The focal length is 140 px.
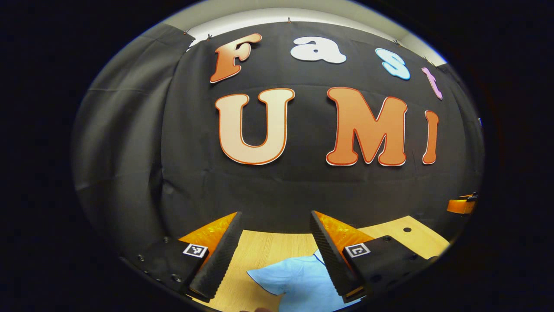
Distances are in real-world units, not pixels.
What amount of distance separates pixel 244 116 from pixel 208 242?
50.7 centimetres

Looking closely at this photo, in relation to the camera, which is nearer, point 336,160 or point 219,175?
point 336,160

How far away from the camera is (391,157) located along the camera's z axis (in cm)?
39.5

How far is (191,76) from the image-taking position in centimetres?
46.2

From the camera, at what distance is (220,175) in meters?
0.569

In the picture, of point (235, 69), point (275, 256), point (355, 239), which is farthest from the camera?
point (235, 69)

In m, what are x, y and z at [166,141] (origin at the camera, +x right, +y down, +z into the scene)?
(-0.464, -0.082, 0.441)

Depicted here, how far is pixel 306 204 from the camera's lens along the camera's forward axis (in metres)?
0.515

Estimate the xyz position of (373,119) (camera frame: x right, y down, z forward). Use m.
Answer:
(0.351, -0.164, 0.396)

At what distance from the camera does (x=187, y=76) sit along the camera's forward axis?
0.447m

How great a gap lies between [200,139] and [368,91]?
76.1 centimetres

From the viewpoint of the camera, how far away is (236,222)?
122 millimetres

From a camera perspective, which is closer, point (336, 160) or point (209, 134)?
point (336, 160)

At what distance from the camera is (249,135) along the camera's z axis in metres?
0.513

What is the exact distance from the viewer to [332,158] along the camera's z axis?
17.96 inches

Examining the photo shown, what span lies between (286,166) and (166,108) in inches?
23.18

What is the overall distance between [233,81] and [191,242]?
0.638 m

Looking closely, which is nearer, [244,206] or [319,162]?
[319,162]

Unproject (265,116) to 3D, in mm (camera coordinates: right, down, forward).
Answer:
(-44, -179, 488)

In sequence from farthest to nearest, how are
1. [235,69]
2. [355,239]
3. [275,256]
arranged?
1. [235,69]
2. [275,256]
3. [355,239]

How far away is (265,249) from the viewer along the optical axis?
1.490 feet

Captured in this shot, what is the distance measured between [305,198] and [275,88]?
1.634 feet

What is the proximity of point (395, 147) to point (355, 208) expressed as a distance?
12.73 inches
